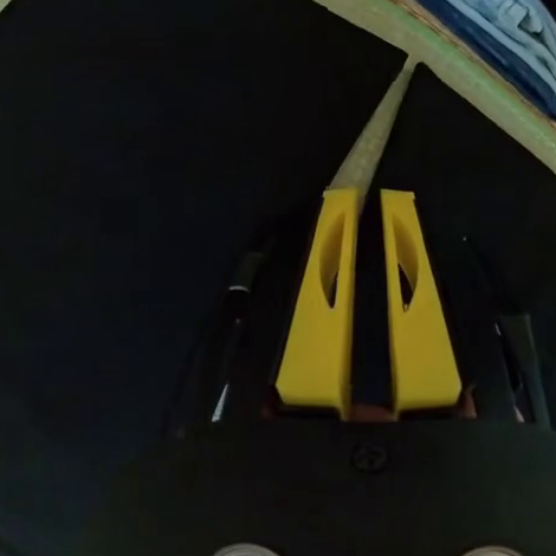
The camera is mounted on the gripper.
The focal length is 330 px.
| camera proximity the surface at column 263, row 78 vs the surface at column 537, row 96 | the surface at column 263, row 78 |
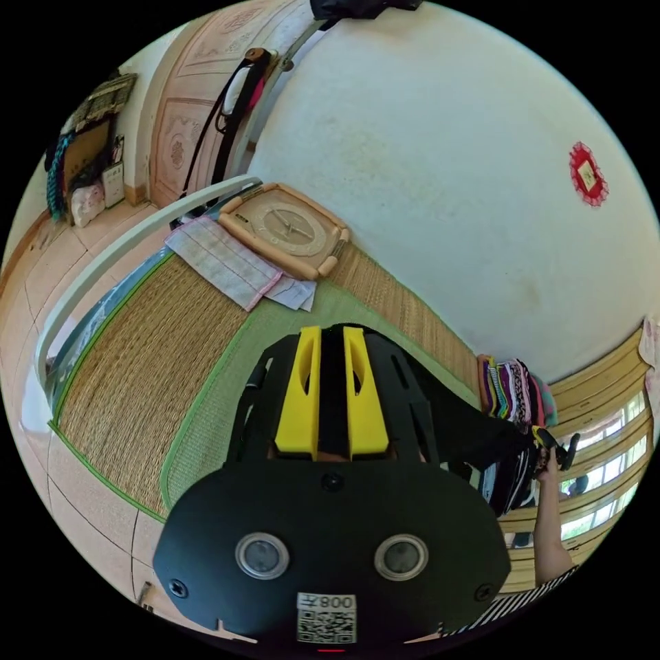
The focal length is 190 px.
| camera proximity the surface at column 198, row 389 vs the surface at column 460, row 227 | the surface at column 198, row 389 |
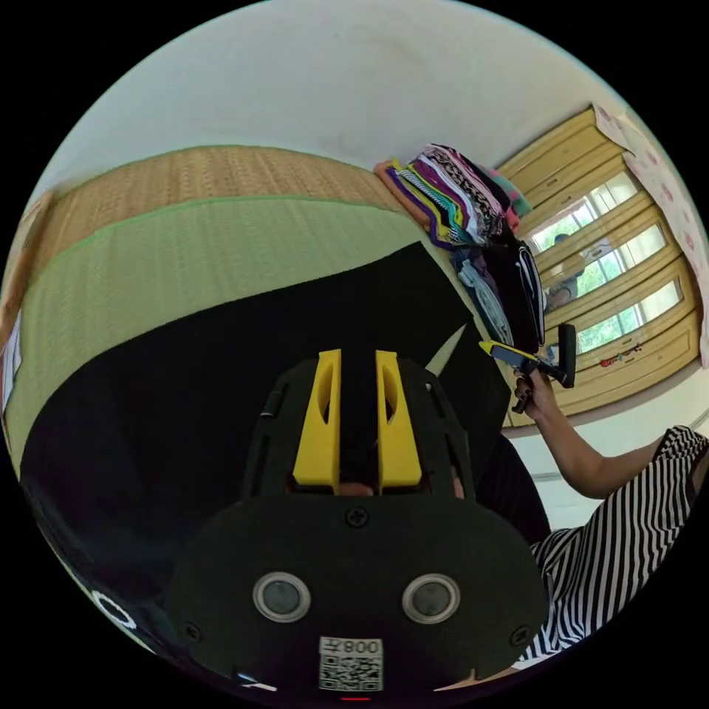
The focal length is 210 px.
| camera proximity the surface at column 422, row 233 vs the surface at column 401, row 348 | the surface at column 401, row 348 |
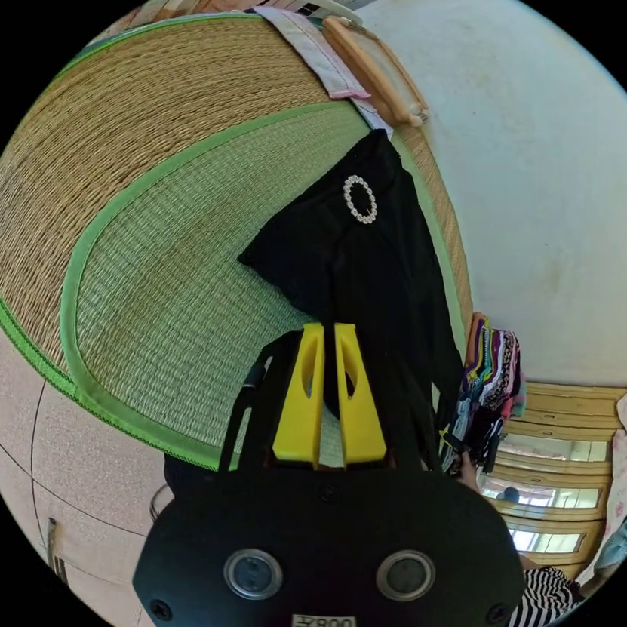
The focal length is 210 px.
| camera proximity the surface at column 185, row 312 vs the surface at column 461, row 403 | the surface at column 185, row 312 |
